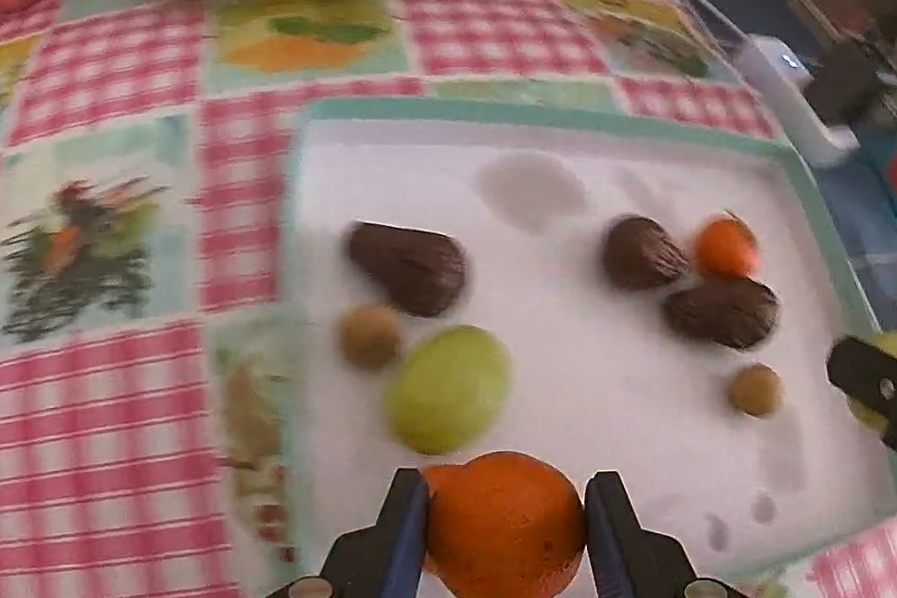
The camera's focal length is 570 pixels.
**Tell me how wide the dark wrinkled fruit at 416,266 is. Answer in a sentence.**
The breadth of the dark wrinkled fruit at 416,266 is about 3.2 centimeters.

**For a two-finger grasp, how wide is the small round tan fruit at 369,332? Answer in a sentence.**
The small round tan fruit at 369,332 is approximately 2.4 centimeters in width.

**Say the depth of the green fruit at 446,395. Answer in a sentence.**
Relative to the camera, the green fruit at 446,395 sits at a depth of 18.8 centimeters.

**Looking at the picture, what's the actual width of the green fruit at 446,395? Answer in a sentence.**
A grasp on the green fruit at 446,395 requires a jaw opening of about 3.7 centimeters.

**I'm trying to figure out if the white tray or the orange at 503,513 is closer to the camera. Which? Answer in a sentence.**
In this photo, of the white tray and the orange at 503,513, the one closer to the camera is the orange.

**What's the distance to the small round tan fruit at 369,332 from the camera position? Answer in a sentence.**
Relative to the camera, the small round tan fruit at 369,332 sits at a depth of 20.7 centimeters.

**What depth does the camera see the dark wrinkled fruit at 416,266 at? Answer in a sentence.**
Measured from the camera, the dark wrinkled fruit at 416,266 is 21.1 centimeters away.

